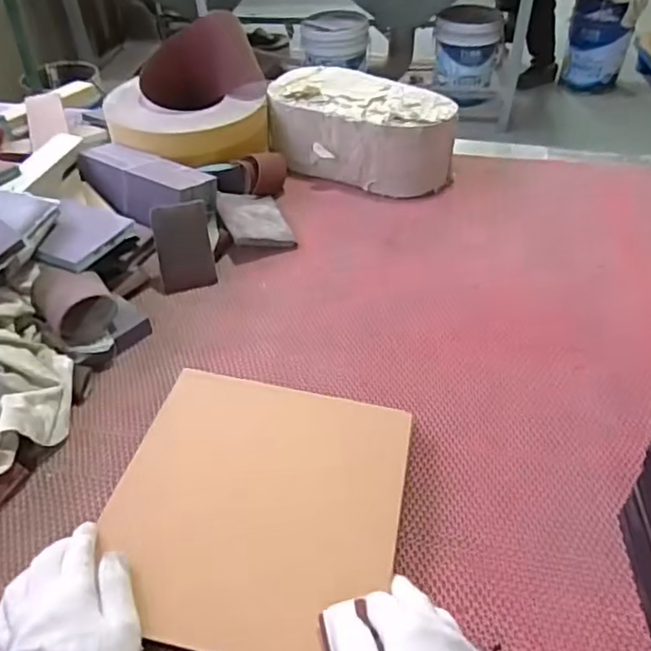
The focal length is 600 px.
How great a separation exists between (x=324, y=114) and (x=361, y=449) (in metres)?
0.50

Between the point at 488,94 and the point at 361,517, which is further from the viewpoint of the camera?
the point at 488,94

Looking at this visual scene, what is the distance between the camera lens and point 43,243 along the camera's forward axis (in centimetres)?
67.2

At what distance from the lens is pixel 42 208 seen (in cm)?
67.7

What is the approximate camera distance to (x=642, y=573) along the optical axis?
0.48 m

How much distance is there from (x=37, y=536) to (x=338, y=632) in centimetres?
29.9

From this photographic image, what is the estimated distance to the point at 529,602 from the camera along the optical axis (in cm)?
49.1

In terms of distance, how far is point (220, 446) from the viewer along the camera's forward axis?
1.896 ft

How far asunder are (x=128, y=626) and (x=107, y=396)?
26.8 centimetres

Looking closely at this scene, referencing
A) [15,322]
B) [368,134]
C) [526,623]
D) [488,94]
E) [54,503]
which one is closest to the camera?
[526,623]

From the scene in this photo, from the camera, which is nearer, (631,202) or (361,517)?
(361,517)

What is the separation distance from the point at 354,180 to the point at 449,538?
0.54 meters

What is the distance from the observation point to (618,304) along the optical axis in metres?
0.73

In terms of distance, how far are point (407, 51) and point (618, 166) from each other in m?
1.84

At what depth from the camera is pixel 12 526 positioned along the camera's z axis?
539mm

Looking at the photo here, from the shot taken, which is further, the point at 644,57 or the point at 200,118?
the point at 644,57

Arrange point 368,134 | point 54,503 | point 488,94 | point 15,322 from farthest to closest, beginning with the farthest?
point 488,94, point 368,134, point 15,322, point 54,503

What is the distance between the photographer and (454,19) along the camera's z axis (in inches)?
87.55

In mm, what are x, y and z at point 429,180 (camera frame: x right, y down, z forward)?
(152, -211, 873)

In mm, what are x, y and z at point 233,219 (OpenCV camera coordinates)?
(-122, -141, 793)

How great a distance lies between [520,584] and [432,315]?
314 mm

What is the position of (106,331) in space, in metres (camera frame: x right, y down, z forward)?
(-0.243, 0.006, 0.661)

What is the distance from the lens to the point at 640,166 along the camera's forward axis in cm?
92.7
